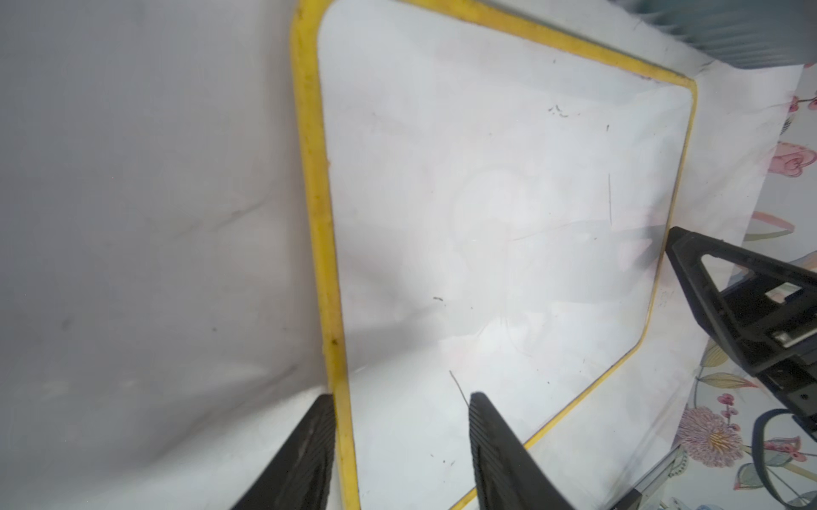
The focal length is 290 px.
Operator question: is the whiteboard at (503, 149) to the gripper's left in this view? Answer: No
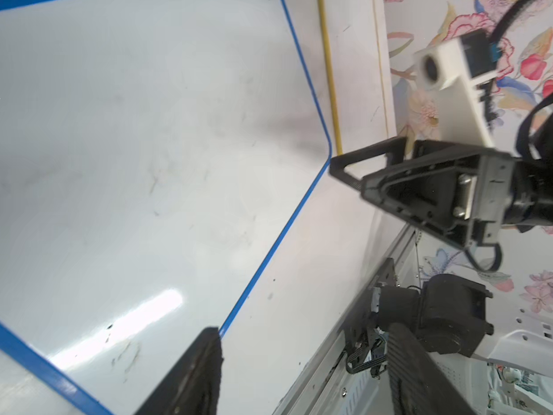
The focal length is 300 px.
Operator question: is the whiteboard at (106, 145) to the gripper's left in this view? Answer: Yes
